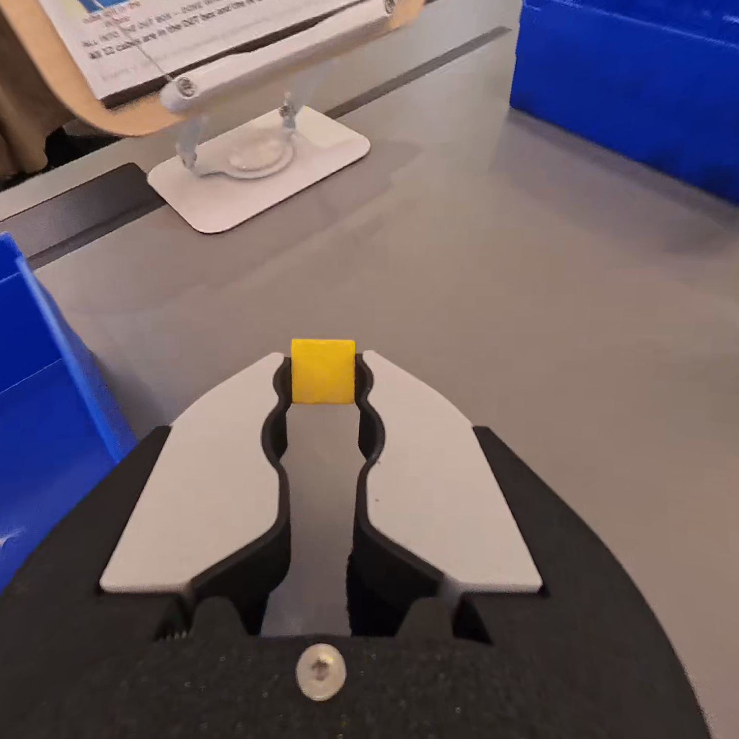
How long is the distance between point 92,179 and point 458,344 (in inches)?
18.81

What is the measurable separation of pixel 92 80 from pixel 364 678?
36.6 cm

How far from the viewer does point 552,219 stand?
399mm

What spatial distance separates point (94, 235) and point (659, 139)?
0.556m

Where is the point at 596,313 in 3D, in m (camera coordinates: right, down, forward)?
(0.169, -0.042, 0.334)

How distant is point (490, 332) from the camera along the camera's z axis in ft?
1.068

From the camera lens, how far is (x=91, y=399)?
0.177 meters

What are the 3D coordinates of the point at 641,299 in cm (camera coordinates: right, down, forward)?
(20.4, -5.2, 34.1)

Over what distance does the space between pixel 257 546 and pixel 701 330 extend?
365 mm

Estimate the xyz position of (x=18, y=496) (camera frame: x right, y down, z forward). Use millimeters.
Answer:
(-239, 86, 249)

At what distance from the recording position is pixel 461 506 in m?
0.076

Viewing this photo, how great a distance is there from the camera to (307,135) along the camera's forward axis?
1.628ft

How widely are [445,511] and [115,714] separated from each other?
0.180 feet

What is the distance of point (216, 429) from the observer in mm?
89

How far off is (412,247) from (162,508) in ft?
1.148

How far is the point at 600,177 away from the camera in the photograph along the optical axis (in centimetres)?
43.2

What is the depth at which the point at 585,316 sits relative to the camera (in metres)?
0.332

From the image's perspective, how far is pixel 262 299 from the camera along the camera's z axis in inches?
13.84
